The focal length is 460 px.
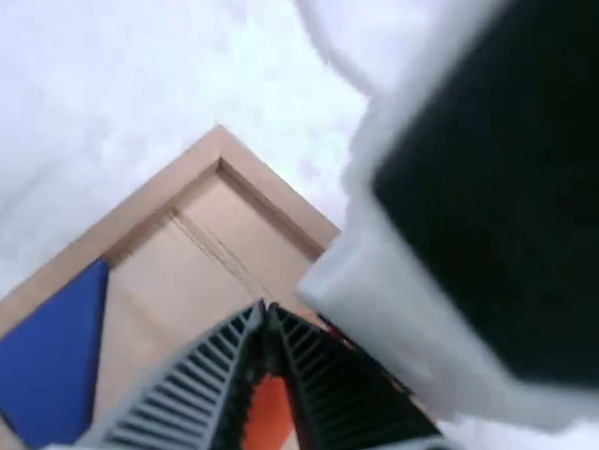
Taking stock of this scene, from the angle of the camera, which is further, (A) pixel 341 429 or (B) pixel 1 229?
(B) pixel 1 229

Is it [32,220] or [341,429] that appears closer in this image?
[341,429]

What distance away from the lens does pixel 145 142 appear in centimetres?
17.2

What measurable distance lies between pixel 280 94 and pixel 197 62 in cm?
3.6

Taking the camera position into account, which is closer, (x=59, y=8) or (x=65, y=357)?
(x=65, y=357)

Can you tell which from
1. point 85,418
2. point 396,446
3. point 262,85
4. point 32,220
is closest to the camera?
point 396,446

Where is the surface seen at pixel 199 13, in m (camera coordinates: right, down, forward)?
(-0.042, -0.088, 0.192)

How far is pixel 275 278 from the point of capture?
0.527 ft

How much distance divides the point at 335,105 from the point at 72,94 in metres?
0.101

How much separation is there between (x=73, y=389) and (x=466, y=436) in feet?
0.403

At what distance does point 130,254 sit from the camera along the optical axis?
159 millimetres

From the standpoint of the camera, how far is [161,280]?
6.16 inches

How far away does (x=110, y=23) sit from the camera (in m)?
0.187

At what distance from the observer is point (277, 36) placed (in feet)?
0.626

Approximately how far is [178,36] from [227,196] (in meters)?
0.073

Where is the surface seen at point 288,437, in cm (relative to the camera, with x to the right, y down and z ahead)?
(-0.3, 6.5, 14.1)

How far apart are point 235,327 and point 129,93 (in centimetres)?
11.3

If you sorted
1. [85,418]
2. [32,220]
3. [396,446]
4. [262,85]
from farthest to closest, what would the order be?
[262,85]
[32,220]
[85,418]
[396,446]

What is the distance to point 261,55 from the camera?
0.188 metres

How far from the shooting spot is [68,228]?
0.158 m

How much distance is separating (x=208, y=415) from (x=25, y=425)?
0.086 meters

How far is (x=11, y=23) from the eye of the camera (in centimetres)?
18.4

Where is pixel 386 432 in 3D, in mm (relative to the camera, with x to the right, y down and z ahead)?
(15, 37, 82)
